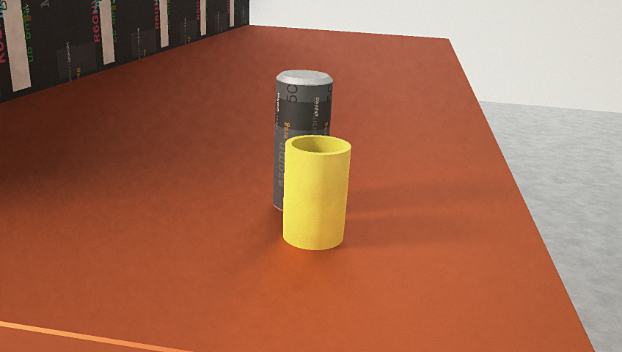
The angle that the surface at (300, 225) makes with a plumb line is 1 deg.
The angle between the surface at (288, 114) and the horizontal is 90 deg.
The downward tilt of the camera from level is 20 deg.
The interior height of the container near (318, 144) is 8.4 centimeters.
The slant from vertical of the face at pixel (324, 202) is 0 deg.
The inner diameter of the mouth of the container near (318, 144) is 4.6 centimeters.
